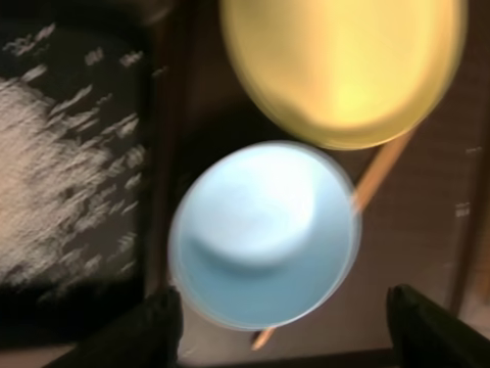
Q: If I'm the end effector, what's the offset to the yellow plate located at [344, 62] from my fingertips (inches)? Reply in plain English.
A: Estimate: 1.9 inches to the right, 1.7 inches up and 7.8 inches forward.
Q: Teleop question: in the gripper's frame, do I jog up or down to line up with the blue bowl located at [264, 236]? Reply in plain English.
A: In the gripper frame, the vertical direction toward the blue bowl located at [264, 236] is down.
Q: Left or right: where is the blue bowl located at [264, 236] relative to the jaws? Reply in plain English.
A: Left, as far as I can tell.
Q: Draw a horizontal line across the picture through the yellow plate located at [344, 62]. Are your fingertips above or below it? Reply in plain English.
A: The fingertips appear below the yellow plate located at [344, 62] in the picture.
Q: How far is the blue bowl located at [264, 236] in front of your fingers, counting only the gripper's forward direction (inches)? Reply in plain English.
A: I'd say 5.5 inches.
